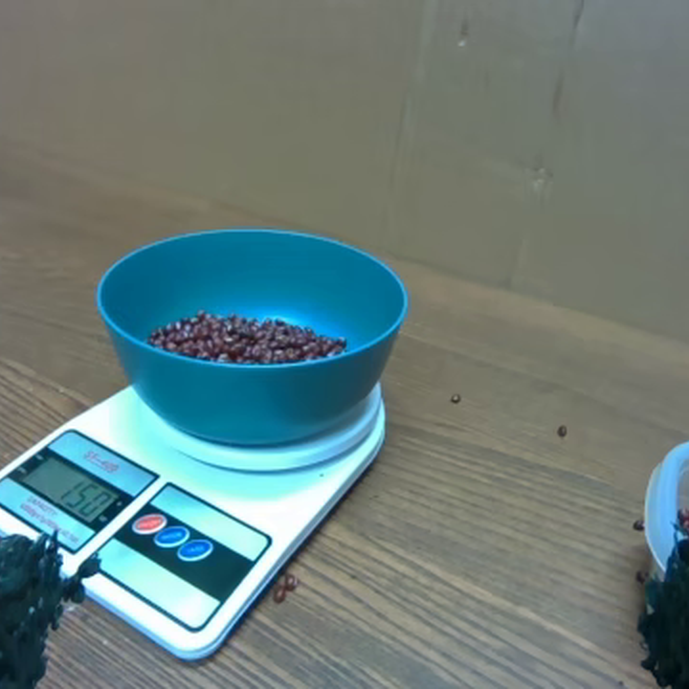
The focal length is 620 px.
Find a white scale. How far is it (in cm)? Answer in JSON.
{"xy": [192, 510], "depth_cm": 30.8}
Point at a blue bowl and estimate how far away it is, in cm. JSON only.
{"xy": [261, 274], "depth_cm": 42.3}
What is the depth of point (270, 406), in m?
0.295
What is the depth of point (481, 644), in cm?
28.6
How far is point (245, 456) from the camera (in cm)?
32.0
